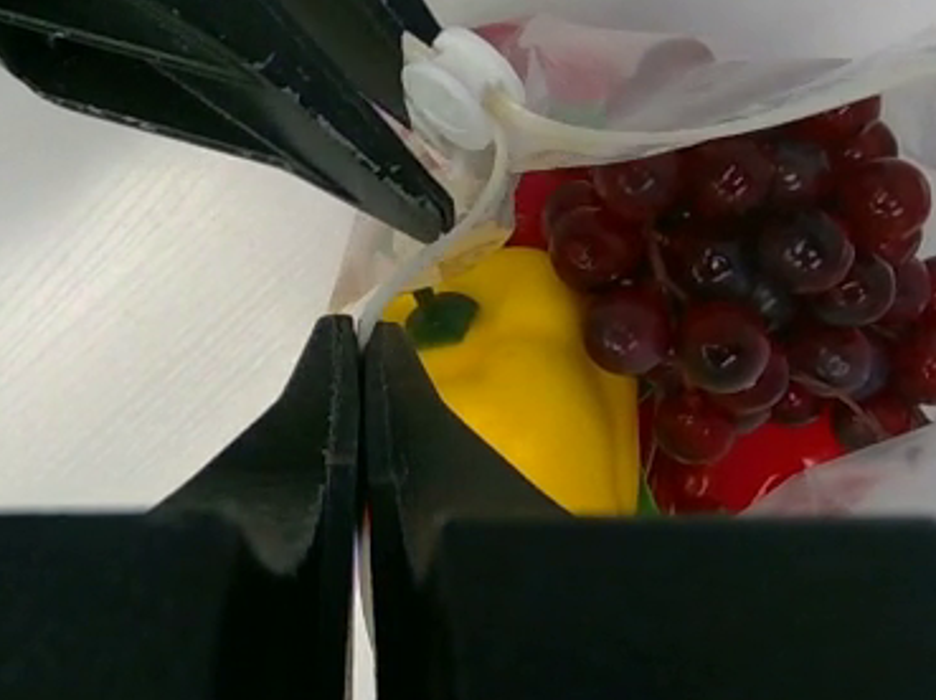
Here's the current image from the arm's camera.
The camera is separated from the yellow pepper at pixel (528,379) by 22.8 cm.
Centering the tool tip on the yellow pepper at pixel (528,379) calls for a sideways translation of 3.8 cm right.
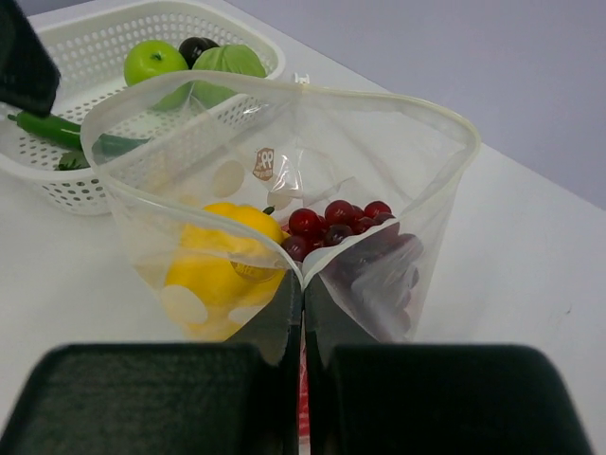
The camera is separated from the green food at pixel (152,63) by 44.6 cm.
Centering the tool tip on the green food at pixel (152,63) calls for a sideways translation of 18.4 cm left.
